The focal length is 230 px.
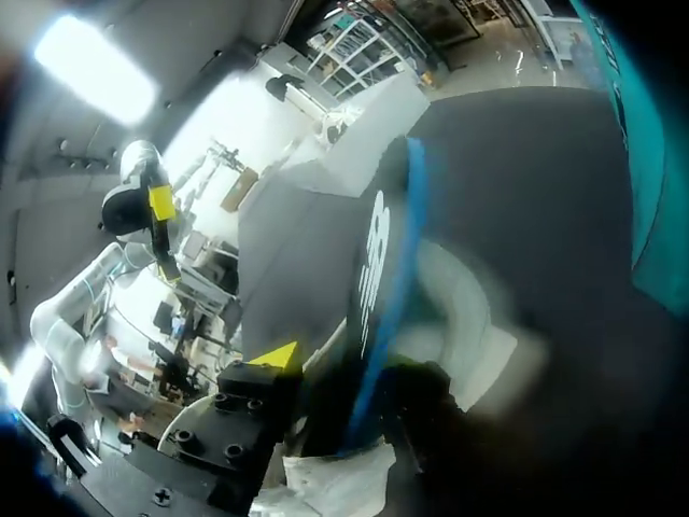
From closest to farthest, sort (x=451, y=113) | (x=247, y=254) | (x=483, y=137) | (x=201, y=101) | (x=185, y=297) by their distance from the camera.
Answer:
(x=483, y=137), (x=451, y=113), (x=247, y=254), (x=185, y=297), (x=201, y=101)

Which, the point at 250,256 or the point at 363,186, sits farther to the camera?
the point at 250,256

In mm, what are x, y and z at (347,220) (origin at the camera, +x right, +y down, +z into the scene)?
(16, -69, 379)

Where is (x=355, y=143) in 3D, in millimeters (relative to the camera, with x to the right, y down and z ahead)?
(32, -202, 354)

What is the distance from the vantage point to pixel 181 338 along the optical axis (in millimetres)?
1592

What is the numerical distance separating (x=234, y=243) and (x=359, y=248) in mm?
4419

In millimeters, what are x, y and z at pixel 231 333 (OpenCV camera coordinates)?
(-945, 648, 1816)

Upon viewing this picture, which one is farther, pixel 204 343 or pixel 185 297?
pixel 204 343

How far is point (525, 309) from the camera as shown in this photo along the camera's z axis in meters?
0.12

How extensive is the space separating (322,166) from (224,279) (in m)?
4.58

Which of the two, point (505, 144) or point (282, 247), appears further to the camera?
point (282, 247)

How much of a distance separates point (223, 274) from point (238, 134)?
2.84 meters

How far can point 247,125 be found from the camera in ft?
11.98

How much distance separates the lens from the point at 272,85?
341.4cm

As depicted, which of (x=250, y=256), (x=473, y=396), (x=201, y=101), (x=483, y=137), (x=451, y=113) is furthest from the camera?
(x=201, y=101)

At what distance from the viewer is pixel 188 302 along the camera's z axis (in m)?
1.92

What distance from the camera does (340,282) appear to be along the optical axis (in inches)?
12.03

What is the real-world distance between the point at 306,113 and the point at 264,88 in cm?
108.9

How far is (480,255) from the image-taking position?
17.2 centimetres

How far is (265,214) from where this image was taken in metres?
0.98

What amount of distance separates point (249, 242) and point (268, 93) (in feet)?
14.40

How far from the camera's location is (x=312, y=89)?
3.83m

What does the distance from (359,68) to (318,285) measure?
435.9 centimetres
